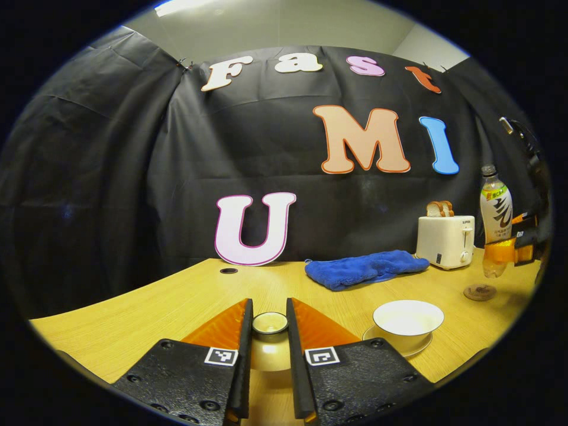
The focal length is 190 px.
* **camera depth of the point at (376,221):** 63.8 centimeters
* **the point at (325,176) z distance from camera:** 66.1 centimeters
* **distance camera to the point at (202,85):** 69.8 centimeters
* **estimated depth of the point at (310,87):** 66.0 centimeters
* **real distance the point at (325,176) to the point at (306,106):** 34.9 centimeters
